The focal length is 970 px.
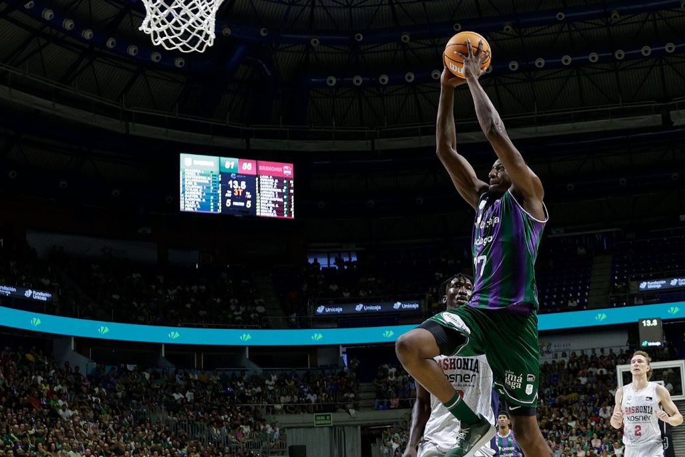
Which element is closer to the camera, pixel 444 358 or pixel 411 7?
pixel 444 358

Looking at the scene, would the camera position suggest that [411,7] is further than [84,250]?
No

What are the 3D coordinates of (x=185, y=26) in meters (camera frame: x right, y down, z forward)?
(-2.57, -3.32, 16.51)

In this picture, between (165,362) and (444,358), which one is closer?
(444,358)

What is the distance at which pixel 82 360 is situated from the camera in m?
38.4

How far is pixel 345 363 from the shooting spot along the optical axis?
44342 mm

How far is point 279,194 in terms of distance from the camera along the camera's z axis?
37.9 m

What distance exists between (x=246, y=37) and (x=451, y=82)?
28271mm

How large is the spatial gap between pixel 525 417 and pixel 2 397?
2654cm

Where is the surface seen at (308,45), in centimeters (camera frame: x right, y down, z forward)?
(-120, -658, 3580)

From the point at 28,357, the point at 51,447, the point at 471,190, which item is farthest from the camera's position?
the point at 28,357

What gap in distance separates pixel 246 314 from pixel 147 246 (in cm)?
550

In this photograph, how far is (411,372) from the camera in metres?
5.44

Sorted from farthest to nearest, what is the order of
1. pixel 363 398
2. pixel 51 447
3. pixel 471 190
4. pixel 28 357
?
pixel 363 398 > pixel 28 357 > pixel 51 447 > pixel 471 190

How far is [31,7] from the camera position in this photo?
29774 mm

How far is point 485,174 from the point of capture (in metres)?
44.5

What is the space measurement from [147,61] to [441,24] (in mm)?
10166

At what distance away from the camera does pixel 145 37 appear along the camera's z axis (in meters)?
33.3

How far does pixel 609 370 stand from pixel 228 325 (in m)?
15.7

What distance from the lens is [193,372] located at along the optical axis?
4034cm

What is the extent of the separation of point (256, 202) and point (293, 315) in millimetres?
6498

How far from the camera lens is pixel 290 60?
37649 millimetres

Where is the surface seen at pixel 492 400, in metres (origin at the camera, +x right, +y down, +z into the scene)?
(1.08, 1.23, 6.86)
